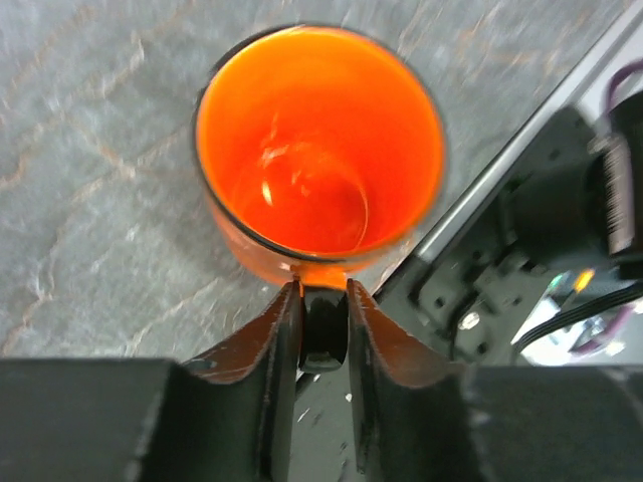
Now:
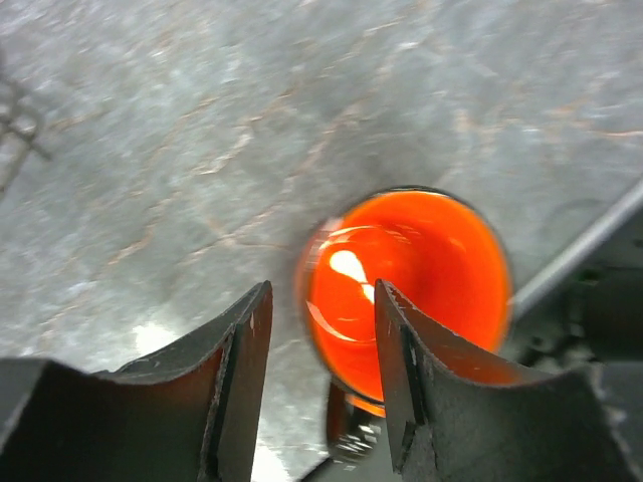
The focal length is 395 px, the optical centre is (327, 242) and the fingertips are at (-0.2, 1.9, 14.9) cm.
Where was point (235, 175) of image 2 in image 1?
[129, 97]
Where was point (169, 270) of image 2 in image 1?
[54, 209]
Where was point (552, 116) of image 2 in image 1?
[456, 40]
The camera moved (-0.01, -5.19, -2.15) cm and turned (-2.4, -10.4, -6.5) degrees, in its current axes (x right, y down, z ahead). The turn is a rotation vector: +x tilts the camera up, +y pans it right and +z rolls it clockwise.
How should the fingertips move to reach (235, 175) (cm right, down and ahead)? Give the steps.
Match in image 1: (129, 97)
Lens distortion: small
With the camera's turn undone = (129, 97) rotated by (2.4, 10.4, 6.5) degrees = (227, 72)
Parallax in y = 72 - 175 = -103 px
Pixels from centre = 72 - 242 = -170 px
Depth = (focal length × move down - pixels from centre × move ahead) / parallax = (395 × (-5.19) - (-170) × (-2.15)) / (-103) = (-2050.05 - 365.5) / (-103) = -2415.55 / (-103) = 23.5 cm
Right of the camera = (x - centre x) × depth / focal length = (235 - 327) × 23.5 / 395 = -5.5 cm
Down from the camera = (y - centre y) × depth / focal length = (175 - 242) × 23.5 / 395 = -4.0 cm
From the fingertips = (right, down, depth) - fingertips = (-5.5, -4.0, 23.5) - (-0.2, 1.9, 14.9) = (-5.3, -5.9, 8.6) cm
Would the fingertips close on that exact spot? no
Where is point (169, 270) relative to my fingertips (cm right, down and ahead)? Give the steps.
Match in image 1: (54, 209)
Lens distortion: small
With the camera's turn undone = (54, 209) rotated by (2.4, 10.4, 6.5) degrees = (153, 172)
Parallax in y = 172 - 270 = -98 px
Pixels from centre = 172 - 242 = -70 px
Depth = (focal length × move down - pixels from centre × move ahead) / parallax = (395 × (-5.19) - (-70) × (-2.15)) / (-98) = (-2050.05 - 150.5) / (-98) = -2200.55 / (-98) = 22.5 cm
Right of the camera = (x - centre x) × depth / focal length = (169 - 327) × 22.5 / 395 = -9.0 cm
Down from the camera = (y - centre y) × depth / focal length = (270 - 242) × 22.5 / 395 = 1.6 cm
From the fingertips = (right, down, depth) - fingertips = (-9.0, 1.6, 22.5) - (-0.2, 1.9, 14.9) = (-8.8, -0.3, 7.6) cm
Would the fingertips close on that exact spot? no
